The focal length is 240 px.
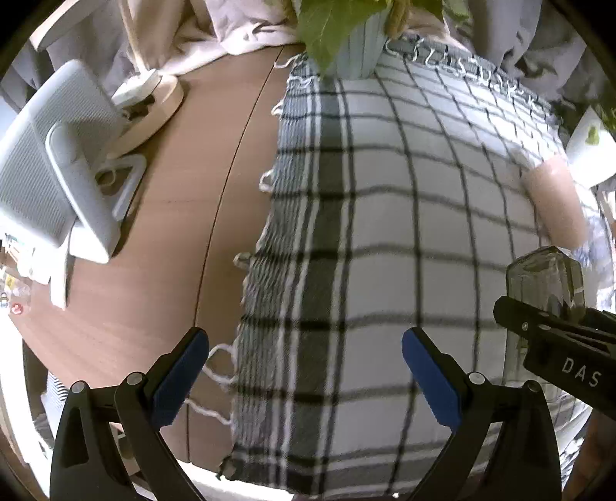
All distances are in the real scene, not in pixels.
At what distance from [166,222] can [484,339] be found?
0.306m

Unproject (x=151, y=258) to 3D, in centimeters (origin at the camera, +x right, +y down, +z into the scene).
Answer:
(-14.4, -0.3, 18.9)

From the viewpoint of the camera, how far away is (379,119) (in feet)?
0.712

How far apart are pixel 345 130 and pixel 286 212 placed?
0.112m

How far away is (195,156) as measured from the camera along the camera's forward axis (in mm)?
221

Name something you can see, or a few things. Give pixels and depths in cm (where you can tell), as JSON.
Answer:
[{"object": "white fan", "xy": [54, 170]}, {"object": "wooden table", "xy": [185, 216], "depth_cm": 19.9}]

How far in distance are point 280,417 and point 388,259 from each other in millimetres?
142

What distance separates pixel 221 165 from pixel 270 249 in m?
0.109

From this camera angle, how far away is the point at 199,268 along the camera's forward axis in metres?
0.183

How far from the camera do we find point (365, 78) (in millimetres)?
246

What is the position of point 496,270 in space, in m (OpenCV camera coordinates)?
(0.174, 0.008, 0.164)

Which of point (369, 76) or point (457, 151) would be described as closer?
point (457, 151)

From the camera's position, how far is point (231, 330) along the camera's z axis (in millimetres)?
167

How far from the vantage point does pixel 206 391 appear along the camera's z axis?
0.154 metres

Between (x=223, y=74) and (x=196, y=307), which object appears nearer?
(x=196, y=307)

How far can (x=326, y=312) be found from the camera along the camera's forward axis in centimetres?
16.4

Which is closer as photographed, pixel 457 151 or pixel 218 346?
pixel 218 346

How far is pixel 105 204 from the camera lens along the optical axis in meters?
0.155
